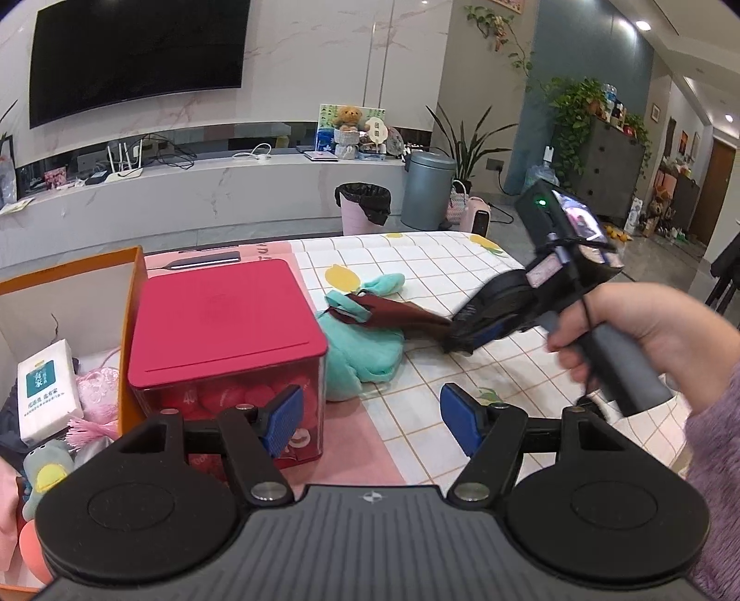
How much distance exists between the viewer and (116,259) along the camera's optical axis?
0.837ft

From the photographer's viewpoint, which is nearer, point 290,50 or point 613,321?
point 613,321

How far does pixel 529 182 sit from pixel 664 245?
225.8 centimetres

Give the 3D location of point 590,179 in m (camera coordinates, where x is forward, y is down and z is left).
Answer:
(2.289, -1.067, -1.821)

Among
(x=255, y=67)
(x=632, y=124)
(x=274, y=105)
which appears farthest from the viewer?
(x=632, y=124)

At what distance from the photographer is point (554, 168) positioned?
92.39 inches

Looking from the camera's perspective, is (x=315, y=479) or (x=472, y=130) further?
(x=472, y=130)

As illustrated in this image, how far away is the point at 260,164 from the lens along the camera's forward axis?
147.0 centimetres

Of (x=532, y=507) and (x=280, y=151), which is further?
(x=280, y=151)

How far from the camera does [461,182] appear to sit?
1.921 meters

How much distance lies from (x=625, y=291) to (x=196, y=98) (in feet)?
6.063

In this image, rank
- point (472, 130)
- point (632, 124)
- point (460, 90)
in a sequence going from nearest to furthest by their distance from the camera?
point (460, 90) < point (472, 130) < point (632, 124)

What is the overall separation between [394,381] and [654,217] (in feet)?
14.965

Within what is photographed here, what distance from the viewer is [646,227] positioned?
9.549ft

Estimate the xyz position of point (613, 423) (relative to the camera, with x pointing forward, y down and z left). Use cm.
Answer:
(29.7, 12.8, -26.8)

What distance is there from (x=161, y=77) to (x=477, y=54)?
72.63 inches

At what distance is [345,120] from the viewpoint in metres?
1.647

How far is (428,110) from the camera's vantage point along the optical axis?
1840 millimetres

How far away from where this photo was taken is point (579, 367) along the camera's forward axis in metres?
0.215

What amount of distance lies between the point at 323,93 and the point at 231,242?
3.078 ft

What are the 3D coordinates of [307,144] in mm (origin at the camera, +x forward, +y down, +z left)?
(1732, -901, 347)

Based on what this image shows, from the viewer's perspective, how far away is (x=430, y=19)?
57.71 inches

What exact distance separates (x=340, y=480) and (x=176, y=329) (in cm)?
16.0
